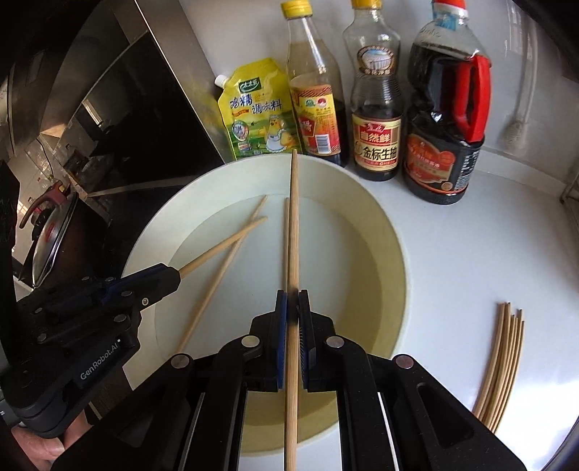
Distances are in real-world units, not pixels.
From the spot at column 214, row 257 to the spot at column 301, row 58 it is 25.3 cm.
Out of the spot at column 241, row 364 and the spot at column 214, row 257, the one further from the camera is the spot at column 214, row 257.
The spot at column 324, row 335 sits 8.5 cm from the camera.
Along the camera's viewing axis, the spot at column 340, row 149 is 27.6 cm out.
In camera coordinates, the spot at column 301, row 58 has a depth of 18.0 cm.
